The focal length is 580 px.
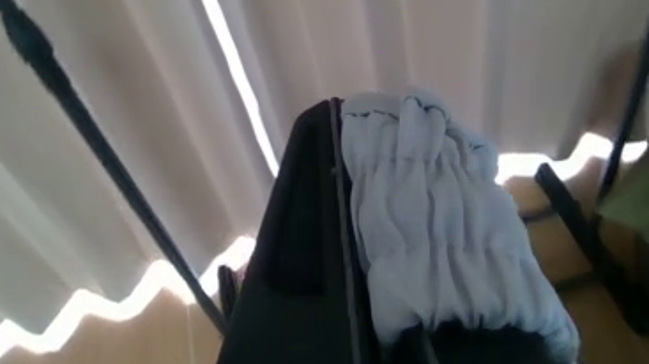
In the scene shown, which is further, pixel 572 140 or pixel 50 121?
pixel 572 140

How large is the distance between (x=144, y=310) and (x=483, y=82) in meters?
0.864

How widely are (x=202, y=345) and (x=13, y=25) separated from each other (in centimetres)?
85.3

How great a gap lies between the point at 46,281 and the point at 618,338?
44.58 inches

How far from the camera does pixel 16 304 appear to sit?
3.960 ft

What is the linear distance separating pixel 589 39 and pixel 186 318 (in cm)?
97.2

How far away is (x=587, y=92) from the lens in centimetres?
112.2

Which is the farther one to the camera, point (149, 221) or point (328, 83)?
point (328, 83)

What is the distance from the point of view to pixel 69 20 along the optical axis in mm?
735

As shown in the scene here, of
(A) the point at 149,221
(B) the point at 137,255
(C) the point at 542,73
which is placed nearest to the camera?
(A) the point at 149,221

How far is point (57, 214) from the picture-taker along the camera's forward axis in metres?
1.018

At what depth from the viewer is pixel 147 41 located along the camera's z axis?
2.702 feet

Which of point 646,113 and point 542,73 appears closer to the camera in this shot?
point 646,113

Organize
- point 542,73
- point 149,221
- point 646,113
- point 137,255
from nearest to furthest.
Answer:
point 149,221, point 646,113, point 542,73, point 137,255

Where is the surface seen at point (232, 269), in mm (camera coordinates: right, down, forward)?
(-204, 191, 1286)

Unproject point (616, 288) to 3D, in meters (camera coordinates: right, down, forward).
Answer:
(0.553, 0.201, 1.115)

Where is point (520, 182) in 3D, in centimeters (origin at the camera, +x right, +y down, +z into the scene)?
(43.6, -0.1, 129.3)

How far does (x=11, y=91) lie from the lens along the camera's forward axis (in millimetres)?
808

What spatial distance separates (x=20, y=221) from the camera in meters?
1.049

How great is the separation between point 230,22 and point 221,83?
4.35 inches

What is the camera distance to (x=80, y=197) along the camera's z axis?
3.349 feet

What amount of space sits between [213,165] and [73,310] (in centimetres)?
53.9

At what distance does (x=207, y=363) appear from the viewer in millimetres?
1187
